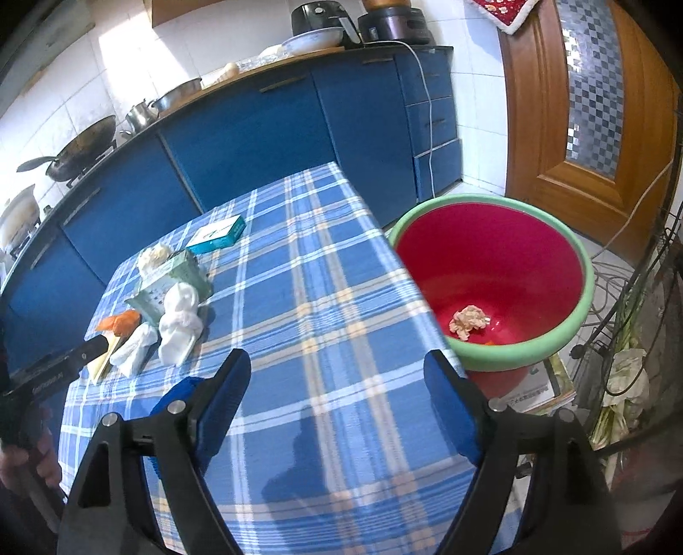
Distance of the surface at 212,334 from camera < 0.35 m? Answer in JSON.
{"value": true}
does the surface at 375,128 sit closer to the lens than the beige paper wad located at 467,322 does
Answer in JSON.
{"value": false}
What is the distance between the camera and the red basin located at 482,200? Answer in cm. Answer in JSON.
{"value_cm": 31.1}
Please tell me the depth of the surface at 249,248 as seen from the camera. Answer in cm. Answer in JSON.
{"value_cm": 31.6}
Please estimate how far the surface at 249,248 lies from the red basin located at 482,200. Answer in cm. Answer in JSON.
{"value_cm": 31.9}
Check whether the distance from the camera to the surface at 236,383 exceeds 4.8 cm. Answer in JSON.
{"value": true}
